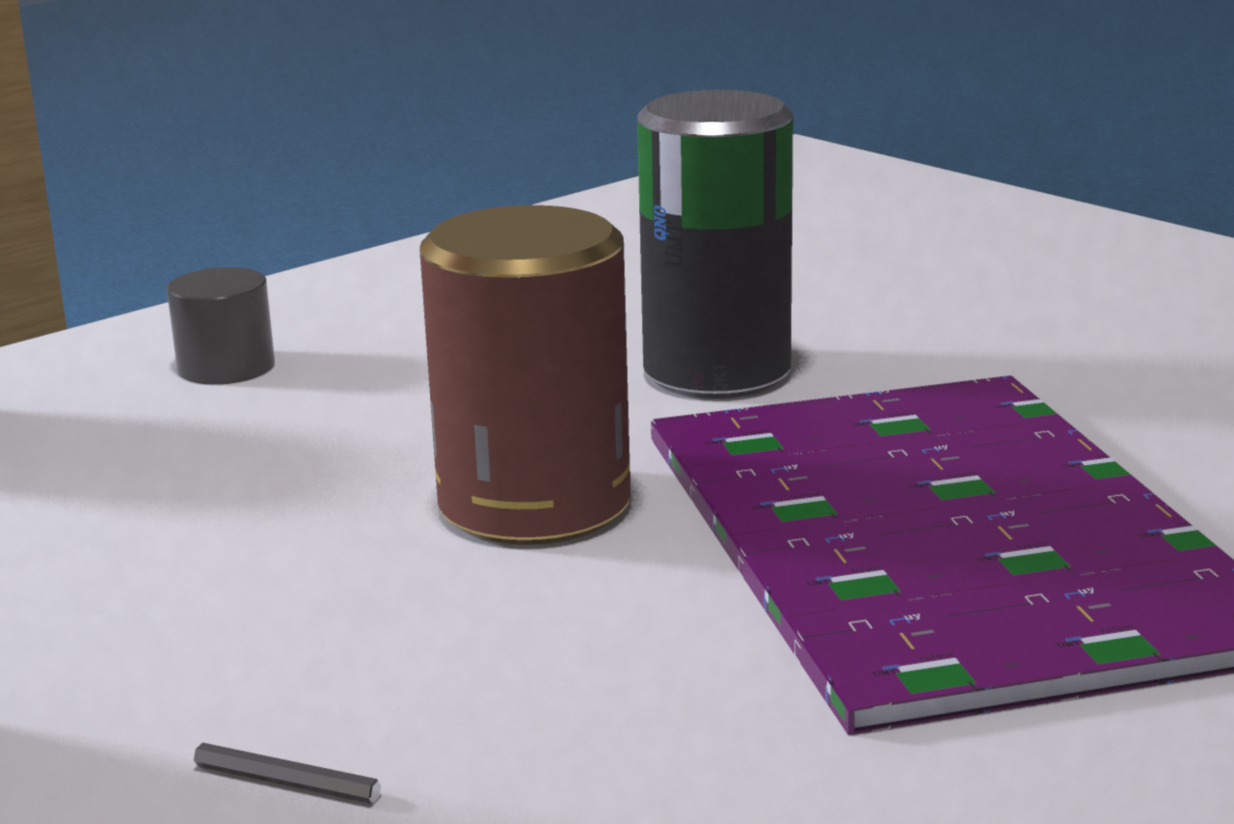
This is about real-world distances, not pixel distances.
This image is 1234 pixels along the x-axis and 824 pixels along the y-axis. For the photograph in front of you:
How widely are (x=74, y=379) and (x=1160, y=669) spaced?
0.506m

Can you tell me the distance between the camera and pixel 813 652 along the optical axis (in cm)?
60.3

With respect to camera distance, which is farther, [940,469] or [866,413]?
[866,413]

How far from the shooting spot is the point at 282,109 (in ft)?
12.969

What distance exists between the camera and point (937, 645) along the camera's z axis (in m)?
0.605

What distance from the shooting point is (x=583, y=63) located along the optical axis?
14.050 ft

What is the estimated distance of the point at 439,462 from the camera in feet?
2.317

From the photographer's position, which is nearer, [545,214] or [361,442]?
[545,214]

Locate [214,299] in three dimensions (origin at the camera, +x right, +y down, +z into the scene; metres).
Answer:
(-0.178, -0.050, 0.840)

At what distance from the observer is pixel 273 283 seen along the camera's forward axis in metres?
0.986

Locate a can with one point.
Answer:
(527, 371)

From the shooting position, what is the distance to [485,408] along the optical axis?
677 mm

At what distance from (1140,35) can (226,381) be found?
389.5 centimetres

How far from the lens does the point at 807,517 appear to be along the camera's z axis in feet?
2.273

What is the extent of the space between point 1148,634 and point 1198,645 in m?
0.016

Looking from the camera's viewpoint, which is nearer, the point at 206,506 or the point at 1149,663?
the point at 1149,663

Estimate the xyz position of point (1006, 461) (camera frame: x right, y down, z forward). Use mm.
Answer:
(151, 19, 733)

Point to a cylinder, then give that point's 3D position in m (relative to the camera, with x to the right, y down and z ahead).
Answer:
(221, 325), at (-0.176, -0.038, 0.845)

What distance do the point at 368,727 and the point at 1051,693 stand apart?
21.2 cm
